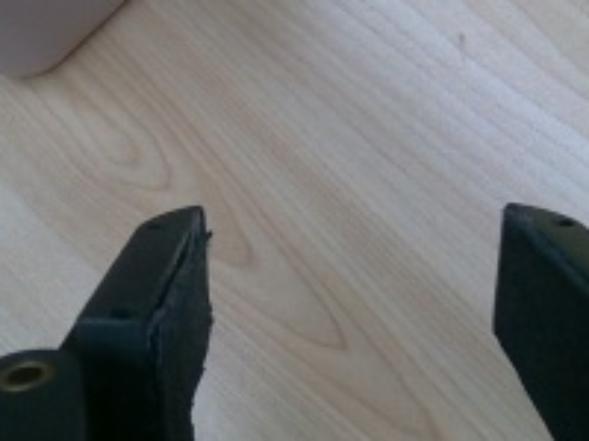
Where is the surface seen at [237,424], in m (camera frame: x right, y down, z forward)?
(-0.018, 0.064, 0.202)

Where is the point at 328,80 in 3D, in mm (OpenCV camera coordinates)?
(11, -47, 214)

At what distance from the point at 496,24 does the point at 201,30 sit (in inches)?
3.94

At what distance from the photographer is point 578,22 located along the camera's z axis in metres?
0.215

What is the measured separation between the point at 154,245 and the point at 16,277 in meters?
0.137

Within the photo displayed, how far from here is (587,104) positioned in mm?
211

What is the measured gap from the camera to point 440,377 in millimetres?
202

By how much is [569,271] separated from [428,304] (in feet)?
0.414

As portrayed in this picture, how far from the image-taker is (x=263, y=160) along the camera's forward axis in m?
0.211

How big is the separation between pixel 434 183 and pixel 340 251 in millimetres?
38

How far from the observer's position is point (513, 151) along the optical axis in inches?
8.28

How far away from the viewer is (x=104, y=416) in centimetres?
7.3

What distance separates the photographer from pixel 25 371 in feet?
0.226

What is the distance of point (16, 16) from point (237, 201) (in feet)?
0.276

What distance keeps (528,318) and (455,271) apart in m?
0.114

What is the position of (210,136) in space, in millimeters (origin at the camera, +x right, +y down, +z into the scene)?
(-28, -28, 212)

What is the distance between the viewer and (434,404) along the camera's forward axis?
0.201 m

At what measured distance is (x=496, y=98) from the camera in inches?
8.36
